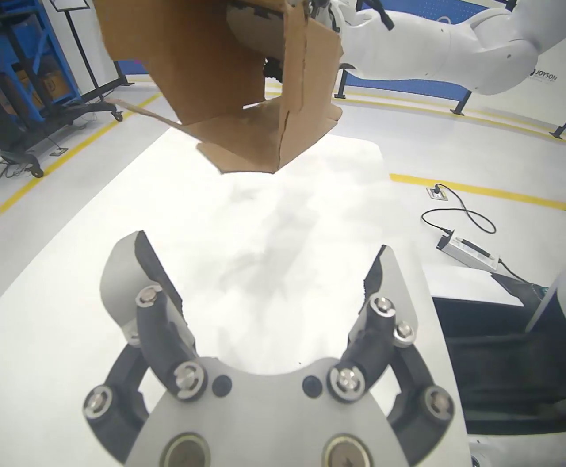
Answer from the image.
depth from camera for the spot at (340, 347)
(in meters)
Looks like 0.248 m.
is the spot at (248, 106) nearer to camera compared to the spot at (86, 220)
Yes
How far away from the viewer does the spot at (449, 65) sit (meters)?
About 0.287 m.
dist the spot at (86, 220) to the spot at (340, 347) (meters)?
Close to 0.446 m.
